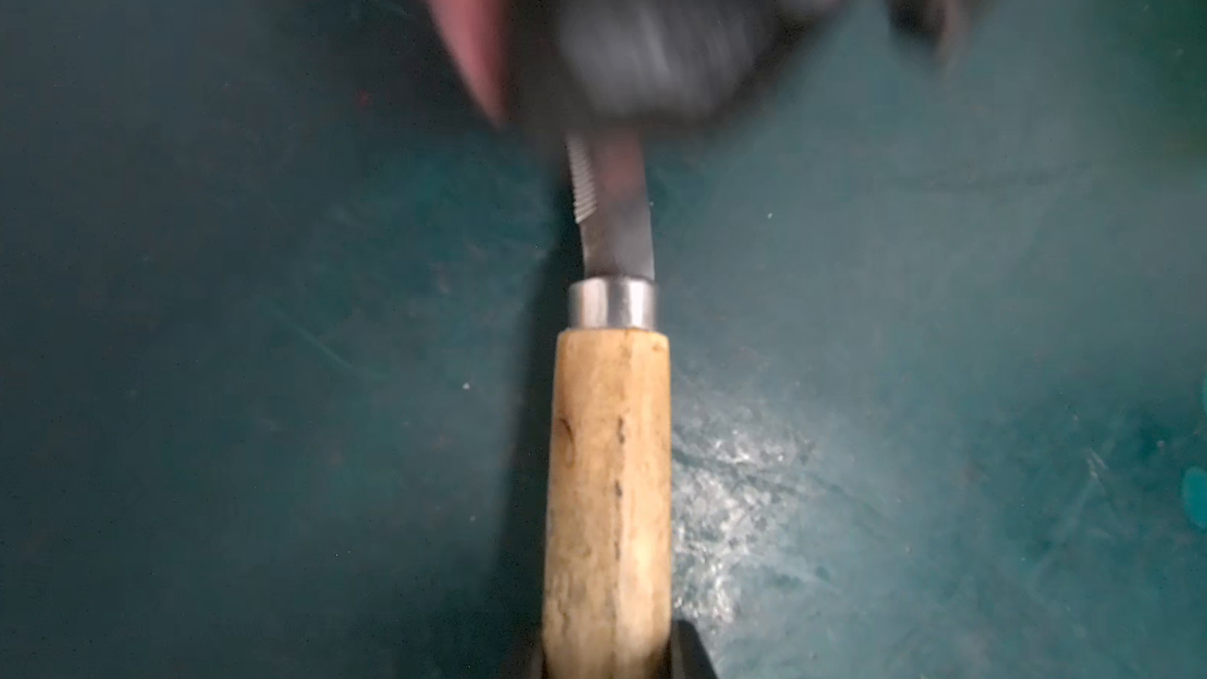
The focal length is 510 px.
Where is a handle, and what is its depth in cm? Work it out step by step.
Pixel: (611, 560)
Edge pixels: (545, 584), (670, 586)
Apparent size = √((670 − 545)² + (586 − 584)²) = 125 px
Physical size ≈ 1.9 cm
Depth = focal length × physical size / apparent size = 510 × 1.9 / 125 = 7.8 cm
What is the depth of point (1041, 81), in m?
0.129
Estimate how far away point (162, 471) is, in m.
0.082
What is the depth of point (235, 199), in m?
0.086
